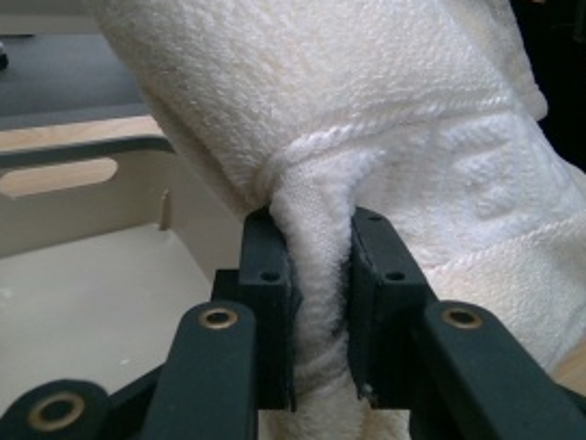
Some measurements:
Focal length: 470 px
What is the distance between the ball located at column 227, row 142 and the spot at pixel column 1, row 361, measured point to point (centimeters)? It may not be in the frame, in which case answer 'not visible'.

not visible

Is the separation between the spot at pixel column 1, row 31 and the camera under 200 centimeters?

Yep

